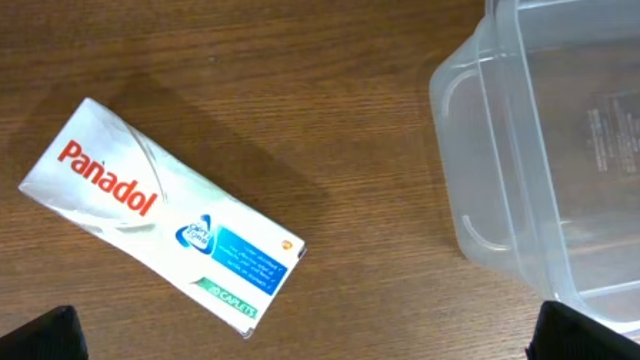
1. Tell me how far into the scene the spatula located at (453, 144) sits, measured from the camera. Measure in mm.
I can't see the spatula here.
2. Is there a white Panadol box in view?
Yes
